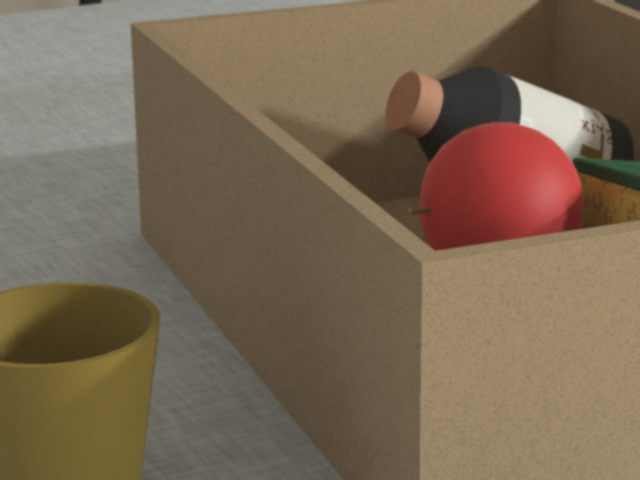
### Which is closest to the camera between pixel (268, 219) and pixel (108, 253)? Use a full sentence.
Of pixel (268, 219) and pixel (108, 253), the lower depth value goes to pixel (268, 219).

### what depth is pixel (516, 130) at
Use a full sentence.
The distance between the lens and pixel (516, 130) is 0.717 m.

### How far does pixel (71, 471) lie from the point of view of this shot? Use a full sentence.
Pixel (71, 471) is at a depth of 0.627 m.

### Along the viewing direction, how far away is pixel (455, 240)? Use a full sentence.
In camera coordinates, pixel (455, 240) has a depth of 0.709 m.

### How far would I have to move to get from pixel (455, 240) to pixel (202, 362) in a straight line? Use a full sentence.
The real-world distance between pixel (455, 240) and pixel (202, 362) is approximately 0.150 m.

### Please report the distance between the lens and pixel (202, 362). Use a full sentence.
The picture puts pixel (202, 362) at a depth of 0.793 m.

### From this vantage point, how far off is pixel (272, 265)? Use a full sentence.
Looking through the camera, pixel (272, 265) is about 0.736 m away.

